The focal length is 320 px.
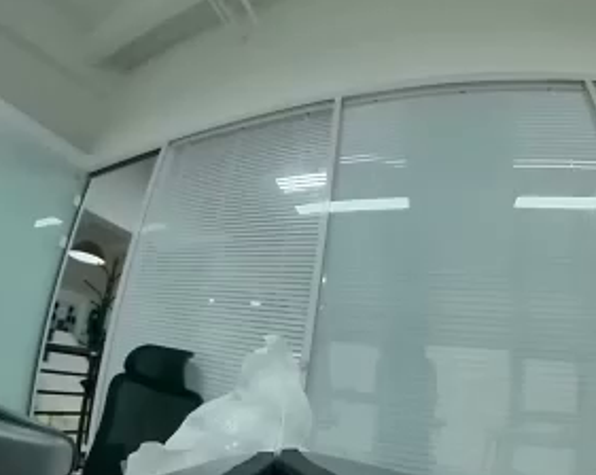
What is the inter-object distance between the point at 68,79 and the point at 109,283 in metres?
1.741

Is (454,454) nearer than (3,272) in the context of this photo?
Yes

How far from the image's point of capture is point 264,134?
158.4 centimetres

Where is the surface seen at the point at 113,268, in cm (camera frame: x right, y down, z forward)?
(-120.1, 17.2, 190.9)

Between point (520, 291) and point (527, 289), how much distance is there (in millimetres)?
22

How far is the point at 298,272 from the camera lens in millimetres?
1189

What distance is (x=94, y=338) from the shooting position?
190.3 cm

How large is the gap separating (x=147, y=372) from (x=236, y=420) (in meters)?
1.240

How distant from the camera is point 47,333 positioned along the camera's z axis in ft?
5.761

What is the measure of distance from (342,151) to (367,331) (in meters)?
0.754

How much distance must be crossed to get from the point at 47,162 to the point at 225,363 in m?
2.017

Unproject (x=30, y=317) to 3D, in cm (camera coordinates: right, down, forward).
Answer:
(-179.5, 47.2, 172.4)

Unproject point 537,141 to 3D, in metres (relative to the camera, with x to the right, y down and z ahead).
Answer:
(0.878, -0.383, 1.032)

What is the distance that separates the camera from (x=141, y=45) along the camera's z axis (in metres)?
2.410

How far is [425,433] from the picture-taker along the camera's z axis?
2.615 ft

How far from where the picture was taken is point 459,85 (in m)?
1.254

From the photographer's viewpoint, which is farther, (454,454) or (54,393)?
(54,393)

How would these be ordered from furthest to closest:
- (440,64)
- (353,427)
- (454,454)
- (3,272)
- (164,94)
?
(164,94)
(3,272)
(440,64)
(353,427)
(454,454)

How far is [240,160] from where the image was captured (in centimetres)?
157.2

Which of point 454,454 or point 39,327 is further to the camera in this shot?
point 39,327

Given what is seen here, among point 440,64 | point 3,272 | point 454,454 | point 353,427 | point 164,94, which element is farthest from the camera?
point 164,94

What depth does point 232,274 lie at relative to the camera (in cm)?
130.3

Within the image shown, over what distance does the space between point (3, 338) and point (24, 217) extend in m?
0.814
